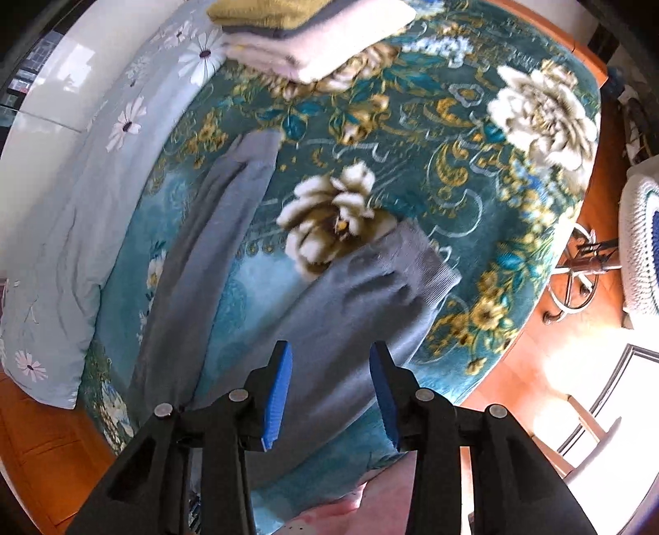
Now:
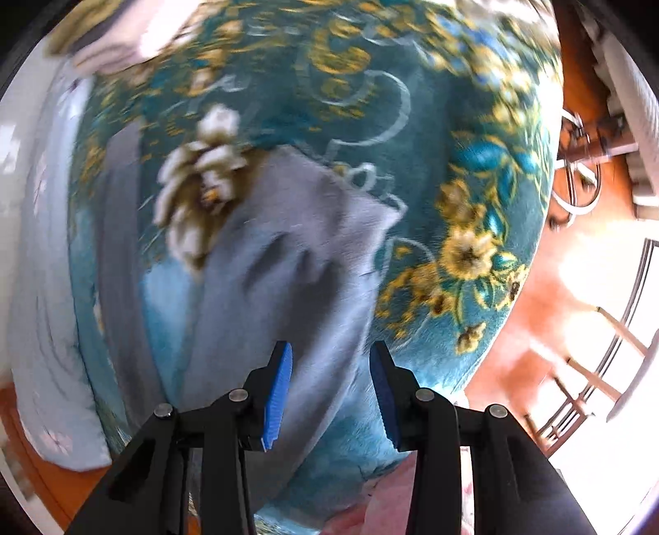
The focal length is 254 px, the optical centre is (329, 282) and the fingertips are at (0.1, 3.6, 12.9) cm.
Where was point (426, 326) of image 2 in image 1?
[453, 350]
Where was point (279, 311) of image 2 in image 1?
[368, 317]
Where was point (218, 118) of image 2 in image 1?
[361, 173]
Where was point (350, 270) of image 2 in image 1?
[428, 305]
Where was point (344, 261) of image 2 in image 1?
[427, 299]
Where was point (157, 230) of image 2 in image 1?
[276, 228]
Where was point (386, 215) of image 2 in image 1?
[455, 280]
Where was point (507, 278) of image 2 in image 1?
[504, 334]
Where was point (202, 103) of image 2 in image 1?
[346, 152]
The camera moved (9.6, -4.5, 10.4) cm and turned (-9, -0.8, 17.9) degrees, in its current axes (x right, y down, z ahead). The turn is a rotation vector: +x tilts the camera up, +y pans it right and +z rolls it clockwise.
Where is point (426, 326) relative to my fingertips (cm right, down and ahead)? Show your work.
Match in image 1: (453, 350)
Lens distortion: noticeable, but triangulation still works here
Corrected for the turn = (453, 350) rotated by (9, 0.8, -17.9) degrees = (464, 269)
Shift in y = 269 − 326 = -57 px
Pixels from centre = 269 − 282 = -13 px
Depth = (focal length × move down − pixels from centre × move ahead) / shift = (254 × (-4.5) − (-13) × 10.4) / (-57) = (-1143 − (-135.2)) / (-57) = -1007.8 / (-57) = 17.7 cm
Right of the camera ≈ 7.2 cm
Down from the camera ≈ 3.2 cm
Offset = (right, down, depth) − fingertips = (7.2, 3.2, 17.7) − (0.1, 3.6, 12.9) = (7.1, -0.4, 4.8) cm
Would closing now pinch that exact spot? no
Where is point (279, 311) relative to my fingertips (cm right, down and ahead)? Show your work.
Match in image 1: (368, 317)
Lens distortion: small
Corrected for the turn = (368, 317) rotated by (9, 0.8, -17.9) degrees = (374, 263)
Shift in x = 374 − 279 = 95 px
Pixels from centre = 374 − 329 = 45 px
Depth = (focal length × move right − pixels from centre × move ahead) / shift = (254 × 9.6 − 45 × 10.4) / 95 = (2438.4 − 468) / 95 = 1970.4 / 95 = 20.7 cm
Right of the camera = (x − centre x) × depth / focal length = (279 − 329) × 20.7 / 254 = -4.1 cm
Down from the camera = (y − centre y) × depth / focal length = (311 − 282) × 20.7 / 254 = 2.4 cm
Offset = (right, down, depth) − fingertips = (-4.1, 2.4, 20.7) − (0.1, 3.6, 12.9) = (-4.2, -1.2, 7.8) cm
Would closing now pinch that exact spot? no
